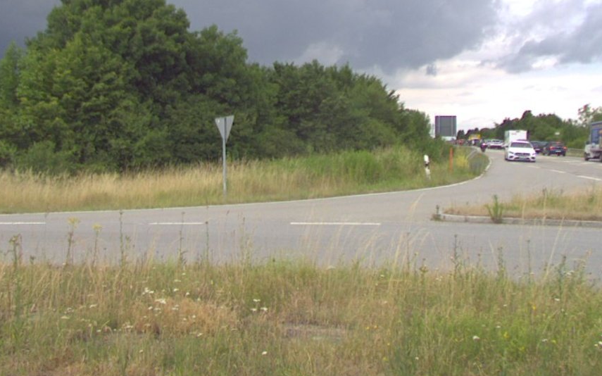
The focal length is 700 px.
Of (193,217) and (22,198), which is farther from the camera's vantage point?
(22,198)

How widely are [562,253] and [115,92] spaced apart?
24653mm

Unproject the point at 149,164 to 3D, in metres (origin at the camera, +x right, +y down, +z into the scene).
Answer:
(-6.37, -0.96, 29.05)

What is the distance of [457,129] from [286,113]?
111ft

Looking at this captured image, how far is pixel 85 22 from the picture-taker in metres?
31.3

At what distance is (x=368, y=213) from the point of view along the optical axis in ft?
48.7

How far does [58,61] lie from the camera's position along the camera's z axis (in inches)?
1143

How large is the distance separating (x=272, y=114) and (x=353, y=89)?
64.7 feet

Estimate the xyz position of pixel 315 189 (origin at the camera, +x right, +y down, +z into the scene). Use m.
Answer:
(0.41, 0.05, 22.94)

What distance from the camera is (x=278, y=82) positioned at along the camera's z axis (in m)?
41.0

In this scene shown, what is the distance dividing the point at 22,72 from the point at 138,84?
526 cm

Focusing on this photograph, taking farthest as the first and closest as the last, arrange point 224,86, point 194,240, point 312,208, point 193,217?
1. point 224,86
2. point 312,208
3. point 193,217
4. point 194,240

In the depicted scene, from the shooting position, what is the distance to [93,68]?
97.3 ft

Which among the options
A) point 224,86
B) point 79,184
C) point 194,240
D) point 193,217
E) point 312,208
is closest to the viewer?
point 194,240

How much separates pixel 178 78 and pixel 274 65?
321 inches

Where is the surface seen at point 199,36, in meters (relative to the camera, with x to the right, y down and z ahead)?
(-5.22, -7.55, 35.45)

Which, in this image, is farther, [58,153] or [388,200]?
[58,153]

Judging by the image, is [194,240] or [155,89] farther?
[155,89]

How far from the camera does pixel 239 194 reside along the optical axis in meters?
21.0

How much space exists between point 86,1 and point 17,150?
8876mm

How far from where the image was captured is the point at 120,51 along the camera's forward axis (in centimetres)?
3075

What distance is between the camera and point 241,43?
3544cm

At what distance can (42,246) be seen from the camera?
987cm
